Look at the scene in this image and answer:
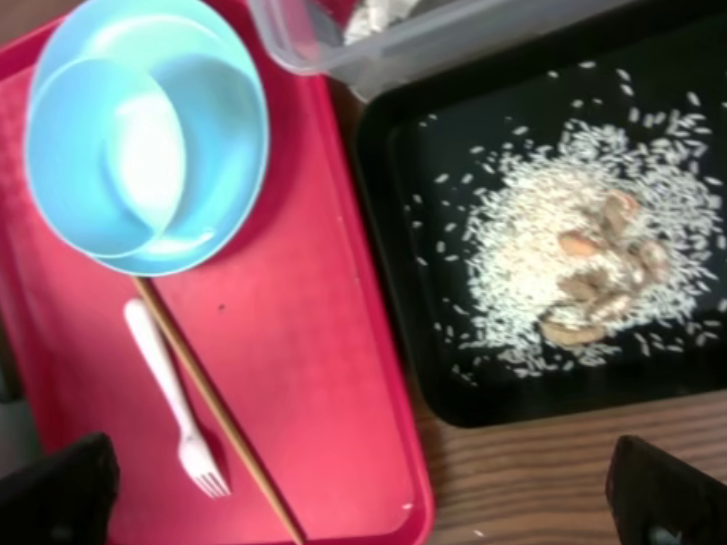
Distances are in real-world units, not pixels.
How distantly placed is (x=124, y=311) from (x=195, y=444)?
111 mm

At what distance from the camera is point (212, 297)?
0.356 metres

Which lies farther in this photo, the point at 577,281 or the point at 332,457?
the point at 332,457

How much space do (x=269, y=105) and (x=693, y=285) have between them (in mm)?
266

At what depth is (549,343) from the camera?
0.971 ft

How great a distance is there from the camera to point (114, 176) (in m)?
0.359

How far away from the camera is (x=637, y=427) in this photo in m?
0.292

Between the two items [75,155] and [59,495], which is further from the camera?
[75,155]

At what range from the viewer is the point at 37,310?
403 mm

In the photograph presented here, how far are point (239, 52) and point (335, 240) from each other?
0.420ft

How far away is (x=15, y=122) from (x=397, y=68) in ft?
1.017

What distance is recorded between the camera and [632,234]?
0.273m

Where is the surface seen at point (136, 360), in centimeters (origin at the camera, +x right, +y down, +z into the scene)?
(-16.9, 6.6, 38.2)

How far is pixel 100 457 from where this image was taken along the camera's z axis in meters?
0.089

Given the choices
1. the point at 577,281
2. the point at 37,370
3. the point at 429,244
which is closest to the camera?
the point at 577,281

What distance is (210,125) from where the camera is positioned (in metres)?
0.319

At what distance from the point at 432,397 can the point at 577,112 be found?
0.574ft

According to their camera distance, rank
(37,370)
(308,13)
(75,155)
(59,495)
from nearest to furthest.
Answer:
(59,495) → (308,13) → (75,155) → (37,370)

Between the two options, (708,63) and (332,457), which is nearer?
(708,63)

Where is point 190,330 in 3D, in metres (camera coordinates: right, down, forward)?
(-0.123, 0.042, 0.365)

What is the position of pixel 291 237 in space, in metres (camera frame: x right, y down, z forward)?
(-0.047, -0.023, 0.333)

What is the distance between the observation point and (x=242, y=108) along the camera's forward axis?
0.318 metres

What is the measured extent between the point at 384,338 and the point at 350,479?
0.106 meters
